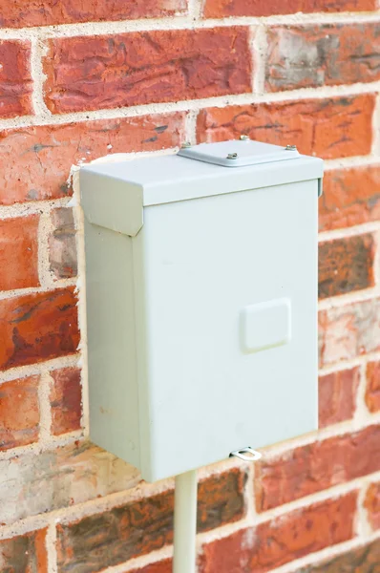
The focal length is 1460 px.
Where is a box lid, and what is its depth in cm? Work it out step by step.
Position in the image: (185, 179)
Endpoints: (82, 198), (321, 159)
Size in the image = sqrt((321 - 82)^2 + (198 - 159)^2) = 242 px
Actual size ≈ 21.9 cm
Distance = focal length * actual size / size in the image = 1460 * 21.9 / 242 = 132.1 cm
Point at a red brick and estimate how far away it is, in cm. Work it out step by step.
Position in the image: (145, 67)
Endpoints: (48, 76), (250, 59)
Size in the image = sqrt((250 - 48)^2 + (76 - 59)^2) = 203 px
Actual size ≈ 19.1 cm
Distance = focal length * actual size / size in the image = 1460 * 19.1 / 203 = 137.4 cm
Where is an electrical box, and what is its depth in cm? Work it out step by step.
Position in the image: (200, 303)
Endpoints: (180, 472), (218, 145)
Size in the image = sqrt((218 - 180)^2 + (472 - 145)^2) = 329 px
Actual size ≈ 30.1 cm
Distance = focal length * actual size / size in the image = 1460 * 30.1 / 329 = 133.6 cm
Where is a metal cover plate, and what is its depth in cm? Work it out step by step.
Position in the image: (238, 153)
Endpoints: (179, 153), (299, 154)
Size in the image = sqrt((299 - 179)^2 + (154 - 153)^2) = 120 px
Actual size ≈ 11.3 cm
Distance = focal length * actual size / size in the image = 1460 * 11.3 / 120 = 137.5 cm
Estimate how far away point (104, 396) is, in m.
1.390
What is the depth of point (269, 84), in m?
1.460
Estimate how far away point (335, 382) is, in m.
1.602
